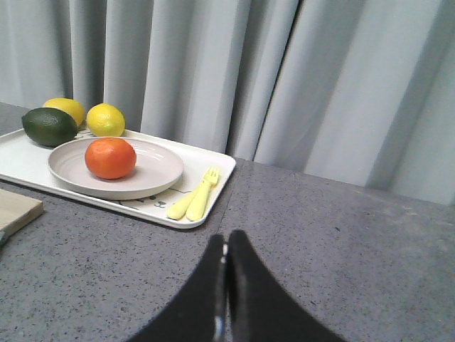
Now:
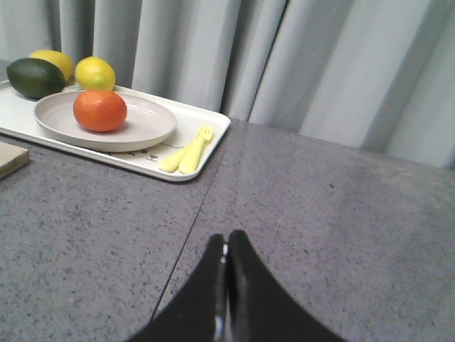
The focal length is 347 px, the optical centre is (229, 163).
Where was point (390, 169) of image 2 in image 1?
[396, 208]
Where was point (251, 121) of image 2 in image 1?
[256, 161]
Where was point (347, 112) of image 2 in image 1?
[350, 151]
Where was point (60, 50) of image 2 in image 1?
[71, 97]
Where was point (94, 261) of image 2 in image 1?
[105, 319]
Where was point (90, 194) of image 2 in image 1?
[101, 245]
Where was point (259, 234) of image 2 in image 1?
hidden
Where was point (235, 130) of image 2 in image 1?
[241, 170]
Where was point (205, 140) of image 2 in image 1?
[211, 184]
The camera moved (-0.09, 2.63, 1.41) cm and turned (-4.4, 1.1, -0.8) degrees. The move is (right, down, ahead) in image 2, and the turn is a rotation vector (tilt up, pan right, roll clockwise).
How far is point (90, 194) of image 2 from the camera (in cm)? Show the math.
Same point in image 1: (101, 245)
Lens distortion: small
With the camera's turn undone = (101, 245) rotated by (4.4, -1.1, 0.8) degrees = (94, 216)
Shift in y = 216 − 194 = 22 px
Pixels from centre = 216 − 163 = 53 px
Depth = (focal length × move down − pixels from centre × move ahead) ÷ shift = (347 × 2.63 − 53 × 1.41) ÷ 22 = (912.61 − 74.73) ÷ 22 = 837.88 ÷ 22 = 38.1 cm
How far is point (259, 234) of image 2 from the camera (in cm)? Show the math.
Same point in image 1: hidden, so can't triangulate
Depth ≈ 37.4 cm
